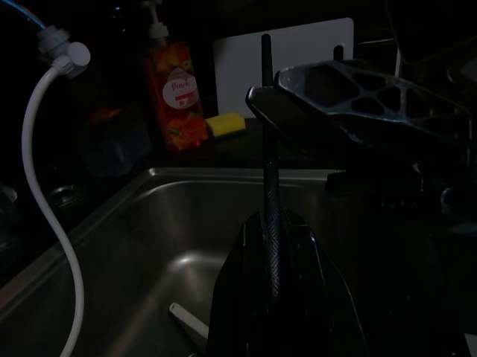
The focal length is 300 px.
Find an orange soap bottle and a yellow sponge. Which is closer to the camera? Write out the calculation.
Orange soap bottle: pixel (175, 97), depth ≈ 55.9 cm
Yellow sponge: pixel (225, 125), depth ≈ 63.3 cm
Compare the depths: 55.9 < 63.3
Answer: orange soap bottle
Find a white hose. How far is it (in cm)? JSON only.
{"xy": [41, 201], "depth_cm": 38.5}
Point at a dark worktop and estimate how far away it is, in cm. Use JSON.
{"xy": [187, 158], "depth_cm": 57.8}
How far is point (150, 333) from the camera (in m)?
0.49
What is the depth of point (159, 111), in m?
0.57
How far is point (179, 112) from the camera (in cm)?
57.2
